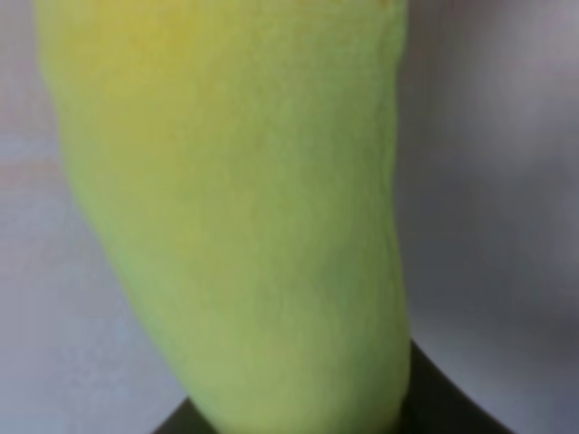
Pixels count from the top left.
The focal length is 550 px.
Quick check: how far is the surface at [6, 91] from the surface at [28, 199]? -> About 4.2 centimeters
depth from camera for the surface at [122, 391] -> About 25.2 centimeters
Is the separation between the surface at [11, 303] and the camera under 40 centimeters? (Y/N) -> Y
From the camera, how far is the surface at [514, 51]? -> About 21.7 centimeters
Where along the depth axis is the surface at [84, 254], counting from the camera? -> About 22.9 centimeters
